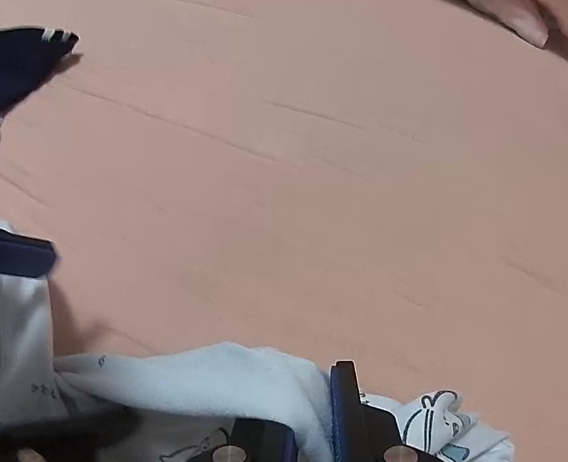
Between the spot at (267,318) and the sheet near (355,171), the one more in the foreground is the spot at (267,318).
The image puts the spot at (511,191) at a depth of 29.2 centimeters.
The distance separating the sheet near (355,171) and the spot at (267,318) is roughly 12.6 centimeters.
